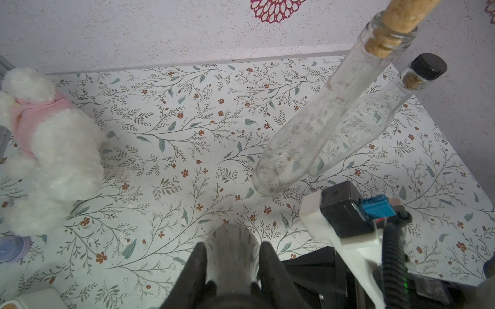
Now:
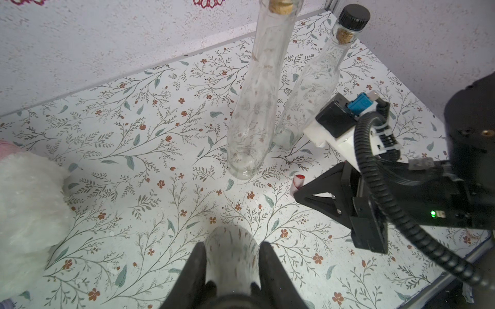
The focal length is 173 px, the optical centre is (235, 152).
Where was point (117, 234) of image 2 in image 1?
[135, 208]
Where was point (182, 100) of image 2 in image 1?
[221, 101]
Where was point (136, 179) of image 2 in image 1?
[163, 162]
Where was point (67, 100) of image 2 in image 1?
[120, 74]
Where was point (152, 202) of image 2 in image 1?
[173, 187]
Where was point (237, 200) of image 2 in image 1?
[253, 211]
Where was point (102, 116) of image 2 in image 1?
[147, 96]
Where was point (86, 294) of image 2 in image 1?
[94, 255]
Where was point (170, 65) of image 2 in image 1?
[217, 66]
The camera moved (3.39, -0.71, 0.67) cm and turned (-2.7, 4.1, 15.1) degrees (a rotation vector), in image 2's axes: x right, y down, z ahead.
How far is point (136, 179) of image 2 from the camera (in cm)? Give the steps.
In image 1: (163, 162)
Lens distortion: small
Corrected for the turn = (163, 162) rotated by (2.7, -4.1, -15.1) degrees = (153, 175)
Parallax in x = 153 - 136 = 17 px
Pixels from centre = 153 - 235 = -82 px
Depth = (focal length * move right - pixels from centre * move ahead) / parallax = (173 * 3.39 - (-82) * 0.67) / 17 = (586.47 - (-54.94)) / 17 = 641.41 / 17 = 37.7 cm
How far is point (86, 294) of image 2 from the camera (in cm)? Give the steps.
In image 1: (94, 255)
Lens distortion: small, but non-square pixels can throw off triangulation
Depth by eye: about 30.1 cm
